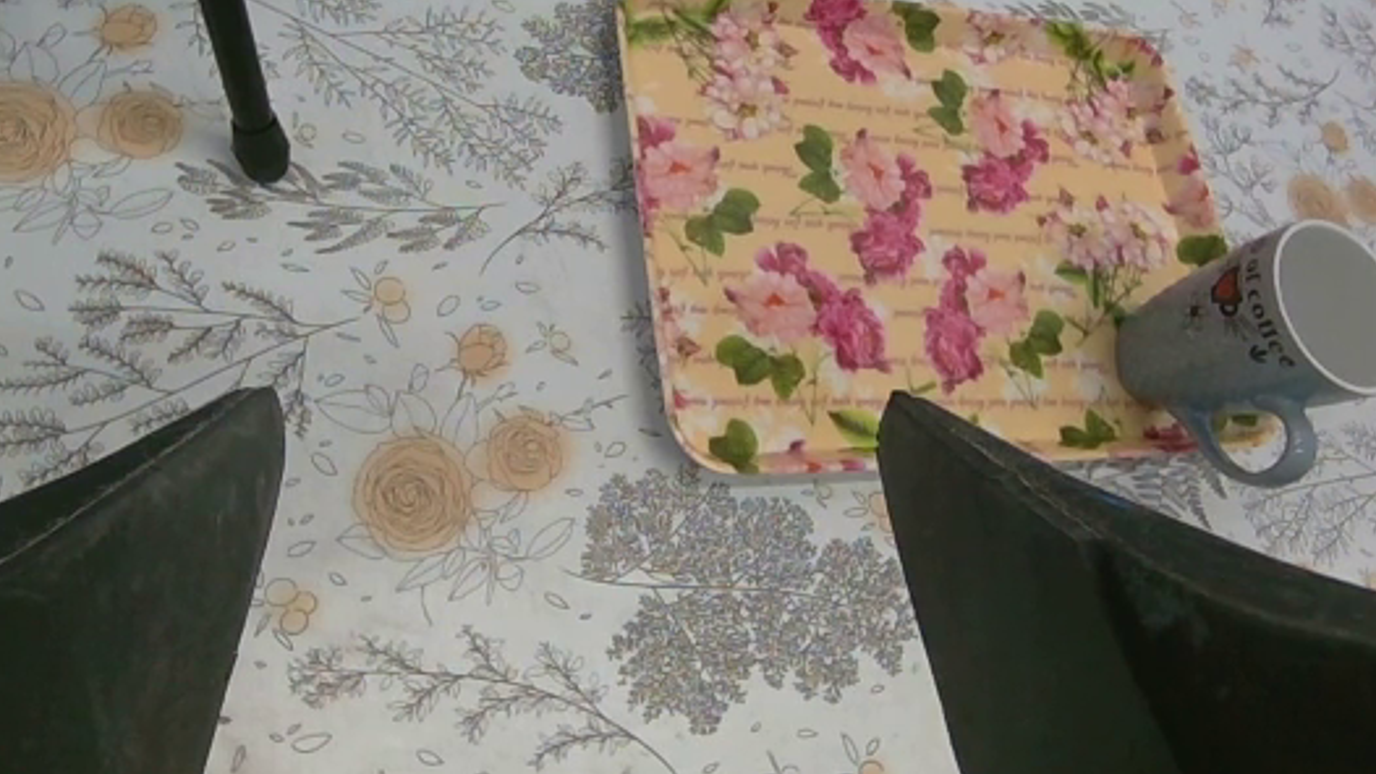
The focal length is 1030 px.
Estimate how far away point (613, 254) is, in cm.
39.7
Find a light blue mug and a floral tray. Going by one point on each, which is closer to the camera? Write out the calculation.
Light blue mug: at (1301, 356), depth: about 36.5 cm
Floral tray: at (906, 194), depth: about 44.6 cm
Compare the depths: 36.5 < 44.6
Answer: light blue mug
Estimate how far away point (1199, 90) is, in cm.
54.0
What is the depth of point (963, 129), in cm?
47.0
